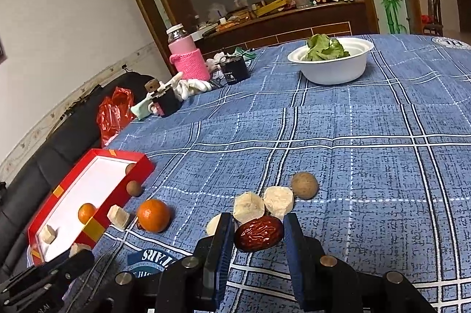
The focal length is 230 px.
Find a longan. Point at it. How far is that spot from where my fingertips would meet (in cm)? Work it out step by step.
Where the fingertips would meet: pixel (259, 223), depth ≈ 12.9 cm
Longan: pixel (303, 185), depth ≈ 17.8 cm
Forward = object depth - fingertip depth = 17.8 - 12.9 = 4.9 cm
Right of the fingertips ≈ 3.6 cm
Down from the fingertips ≈ -1.7 cm
Distance = √(forward² + right² + down²) = √(4.9² + 3.6² + (-1.7)²) = 6.3 cm
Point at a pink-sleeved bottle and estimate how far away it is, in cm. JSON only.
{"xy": [187, 57], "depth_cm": 51.5}
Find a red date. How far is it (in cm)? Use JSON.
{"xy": [258, 234], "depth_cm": 10.9}
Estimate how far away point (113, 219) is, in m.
0.219
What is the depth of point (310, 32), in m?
1.003
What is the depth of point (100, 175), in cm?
36.1
